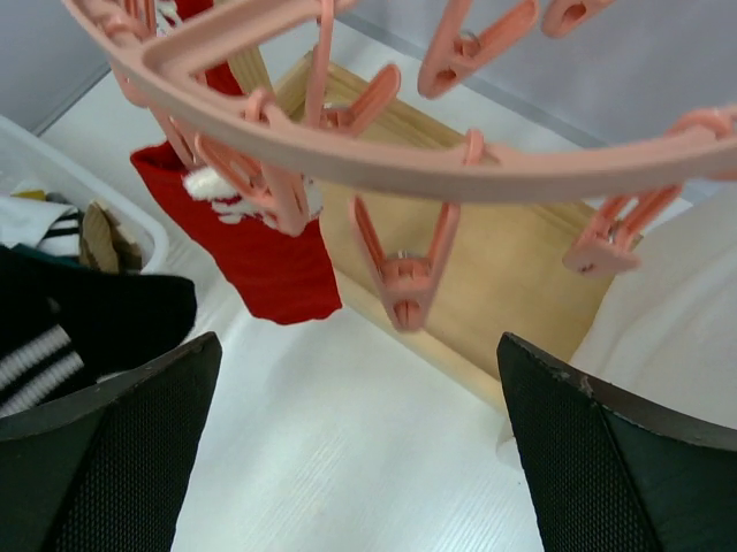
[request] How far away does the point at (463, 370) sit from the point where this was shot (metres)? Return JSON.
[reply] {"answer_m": 0.442}
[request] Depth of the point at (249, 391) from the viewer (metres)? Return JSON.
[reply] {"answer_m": 0.496}
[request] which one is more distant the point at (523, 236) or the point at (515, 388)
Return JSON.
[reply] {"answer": "point at (523, 236)"}
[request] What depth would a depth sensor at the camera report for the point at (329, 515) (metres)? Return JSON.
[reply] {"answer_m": 0.452}
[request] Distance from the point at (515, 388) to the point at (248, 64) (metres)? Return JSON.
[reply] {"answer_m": 0.447}
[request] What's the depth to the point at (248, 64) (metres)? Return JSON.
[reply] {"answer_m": 0.461}
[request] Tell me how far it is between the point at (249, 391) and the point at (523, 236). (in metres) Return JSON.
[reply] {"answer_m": 0.361}
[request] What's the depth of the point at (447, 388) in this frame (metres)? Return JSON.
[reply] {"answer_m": 0.486}
